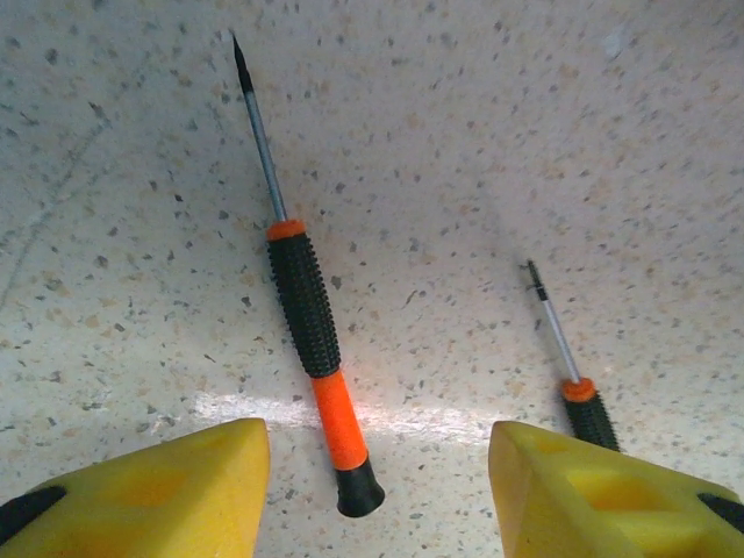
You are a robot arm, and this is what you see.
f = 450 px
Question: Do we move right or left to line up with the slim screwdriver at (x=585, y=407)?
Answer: Hmm, right.

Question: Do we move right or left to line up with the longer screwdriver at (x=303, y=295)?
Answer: Hmm, left.

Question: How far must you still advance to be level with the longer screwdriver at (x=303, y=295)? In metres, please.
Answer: 0.044 m.

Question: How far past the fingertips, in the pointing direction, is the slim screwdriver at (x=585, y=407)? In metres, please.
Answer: 0.054 m or so.

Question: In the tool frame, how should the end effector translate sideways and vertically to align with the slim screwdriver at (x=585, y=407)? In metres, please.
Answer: It's 0.072 m right and 0.039 m down.

